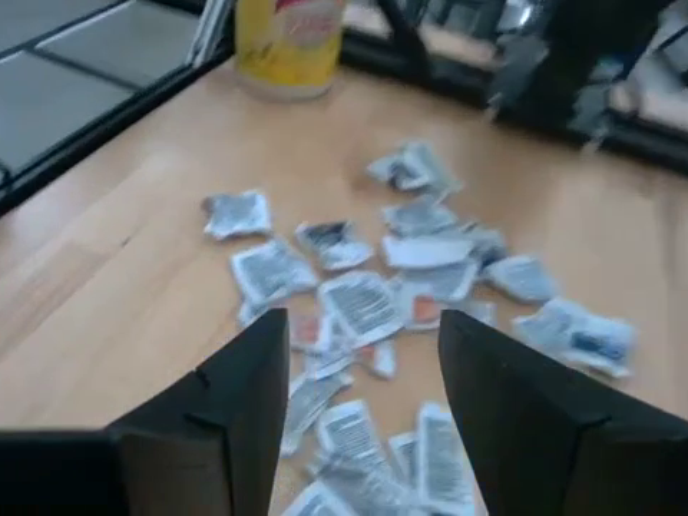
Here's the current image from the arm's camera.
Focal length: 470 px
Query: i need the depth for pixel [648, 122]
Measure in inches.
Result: 20.4 in
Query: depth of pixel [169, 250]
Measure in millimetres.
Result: 322 mm
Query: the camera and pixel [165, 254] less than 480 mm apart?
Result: Yep
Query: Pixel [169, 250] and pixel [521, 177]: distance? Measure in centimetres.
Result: 33.1 cm
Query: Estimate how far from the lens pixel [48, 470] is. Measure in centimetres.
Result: 3.4 cm
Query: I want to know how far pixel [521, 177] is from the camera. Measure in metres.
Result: 0.457 m
